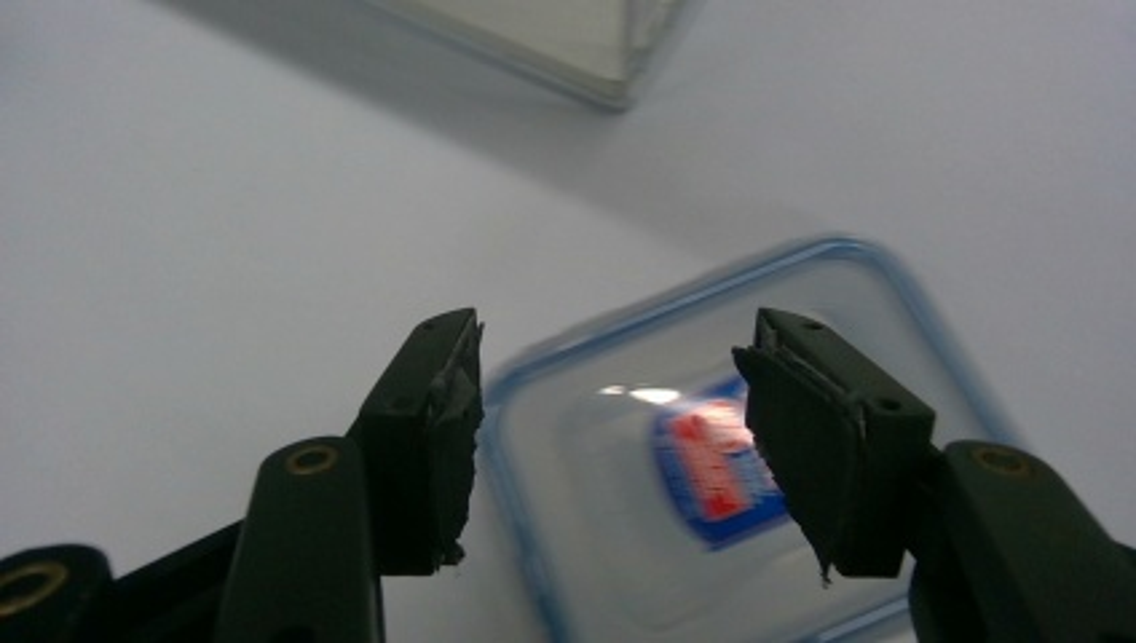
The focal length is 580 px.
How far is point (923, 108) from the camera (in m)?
0.23
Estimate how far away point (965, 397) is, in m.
0.20
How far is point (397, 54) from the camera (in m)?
0.26
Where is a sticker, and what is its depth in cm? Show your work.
Location: (727, 499)
Edge pixels: (693, 399), (739, 539)
Apparent span = √((739 − 693)² + (539 − 399)²) = 147 px
Physical span ≈ 4.7 cm
Distance from the camera = focal length × physical span ÷ apparent span = 580 × 4.7 ÷ 147 = 18.5 cm
